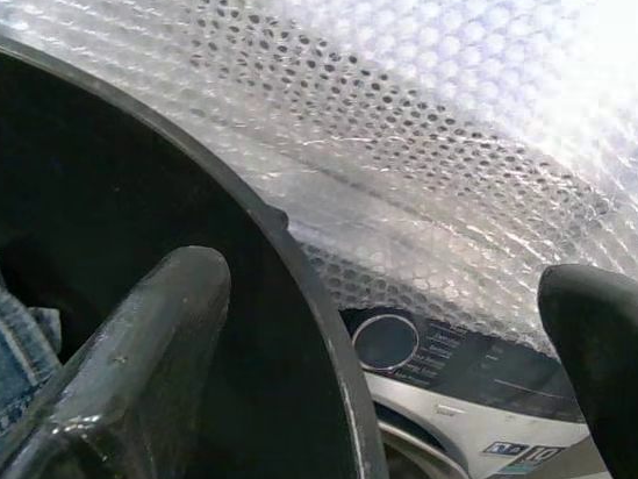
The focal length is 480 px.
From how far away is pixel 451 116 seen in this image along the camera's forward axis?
19.9 centimetres

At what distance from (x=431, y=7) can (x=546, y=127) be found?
69 mm

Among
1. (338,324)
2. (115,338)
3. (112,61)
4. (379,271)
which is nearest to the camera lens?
(115,338)

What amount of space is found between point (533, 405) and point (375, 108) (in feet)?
1.166

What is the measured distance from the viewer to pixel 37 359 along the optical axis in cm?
24.2

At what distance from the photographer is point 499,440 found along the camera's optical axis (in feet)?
1.497

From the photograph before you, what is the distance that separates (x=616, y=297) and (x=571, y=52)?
13.4 centimetres

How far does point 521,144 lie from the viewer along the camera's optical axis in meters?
0.198

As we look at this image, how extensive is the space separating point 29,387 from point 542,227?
26.2 cm

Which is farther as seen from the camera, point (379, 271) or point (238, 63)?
point (379, 271)

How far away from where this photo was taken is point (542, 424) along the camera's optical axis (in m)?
0.449

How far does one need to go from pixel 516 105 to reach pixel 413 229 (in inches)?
3.24

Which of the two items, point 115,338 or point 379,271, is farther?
point 379,271

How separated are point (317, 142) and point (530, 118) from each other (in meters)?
0.093

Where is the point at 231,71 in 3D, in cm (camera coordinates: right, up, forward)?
(-3.6, 7.0, 19.6)

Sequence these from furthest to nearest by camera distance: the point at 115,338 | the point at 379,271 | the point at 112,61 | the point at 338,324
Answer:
the point at 379,271 > the point at 112,61 > the point at 338,324 > the point at 115,338

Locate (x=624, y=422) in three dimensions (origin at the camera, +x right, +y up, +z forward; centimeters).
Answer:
(4.8, -2.9, 7.1)

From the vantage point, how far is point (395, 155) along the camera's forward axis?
217 mm

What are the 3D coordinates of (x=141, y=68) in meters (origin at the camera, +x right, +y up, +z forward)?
(-0.073, 0.071, 0.194)

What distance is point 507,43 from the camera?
173 mm

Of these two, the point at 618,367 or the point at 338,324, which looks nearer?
the point at 618,367

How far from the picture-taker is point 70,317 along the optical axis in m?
0.254

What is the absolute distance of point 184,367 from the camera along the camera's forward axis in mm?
72
